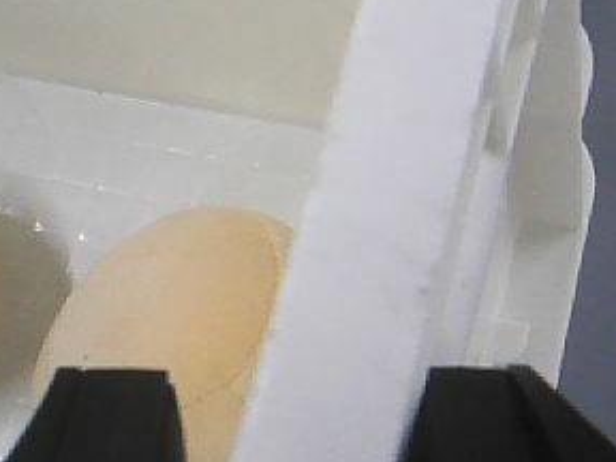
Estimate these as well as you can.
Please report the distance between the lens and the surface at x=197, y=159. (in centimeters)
36.8
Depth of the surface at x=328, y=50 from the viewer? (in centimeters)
31.3
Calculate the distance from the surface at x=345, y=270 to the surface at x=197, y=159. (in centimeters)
26.7
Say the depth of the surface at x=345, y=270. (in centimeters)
10.6
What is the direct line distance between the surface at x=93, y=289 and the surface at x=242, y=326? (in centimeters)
5.2
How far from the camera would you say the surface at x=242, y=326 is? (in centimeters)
29.4
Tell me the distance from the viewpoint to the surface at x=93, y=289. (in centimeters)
31.6
